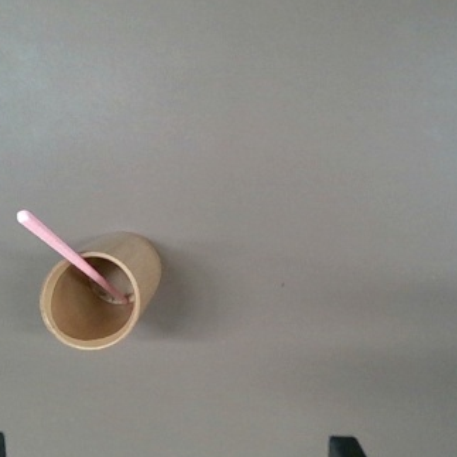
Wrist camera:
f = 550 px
**Question:** To get the cup located at (81, 314) out of the picture by the shortest sideways route, do I slide it right or left?
**Answer:** left

**Question:** Would the cup located at (81, 314) sit on the right once the photo is rotated through 180 degrees?
**Answer:** yes

